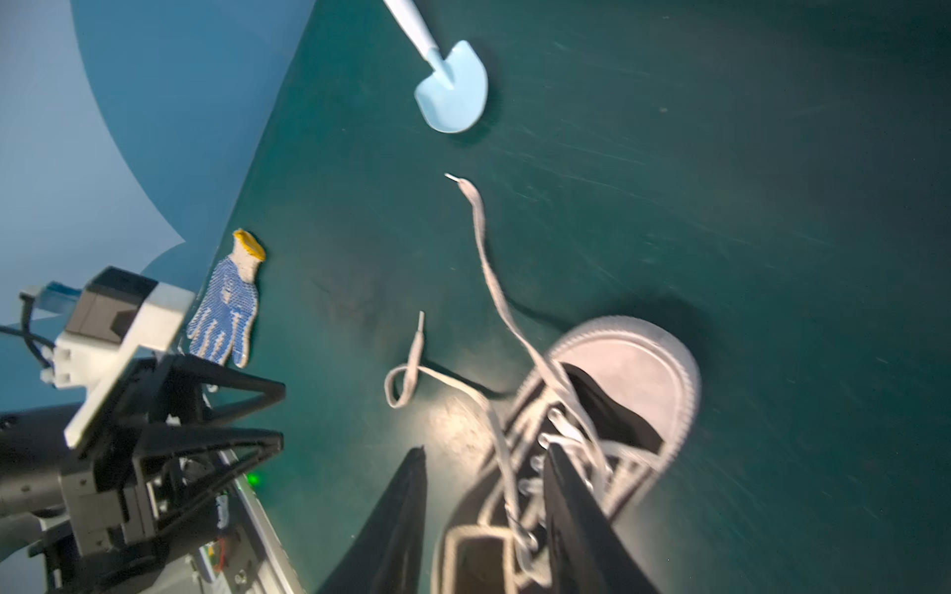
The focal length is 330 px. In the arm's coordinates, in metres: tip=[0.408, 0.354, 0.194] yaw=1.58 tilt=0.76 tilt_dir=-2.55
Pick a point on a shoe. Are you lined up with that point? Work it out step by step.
Shoe: pixel (609, 394)
Spot straight below the gripper: (576, 384)
Gap right in the image ≈ 0.020 m
Gap up in the image ≈ -0.004 m
Image right, in the arm's axes = (cos(yaw), sin(yaw)) = (cos(1.58), sin(1.58)) = (-0.009, 1.000)
Image up, in the arm's axes = (-sin(yaw), cos(yaw)) = (-1.000, -0.009)
Move = gap right · image right + gap up · image up = 0.020 · (-0.009, 1.000) + (-0.004) · (-1.000, -0.009) = (0.004, 0.020) m
Target = tip + move = (0.408, 0.354) + (0.004, 0.020) = (0.412, 0.374) m
Length of the move = √(0.004² + 0.020²) = 0.02040 m
Lined up (within 0.02 m)? 0.02040 ≥ 0.02, so no
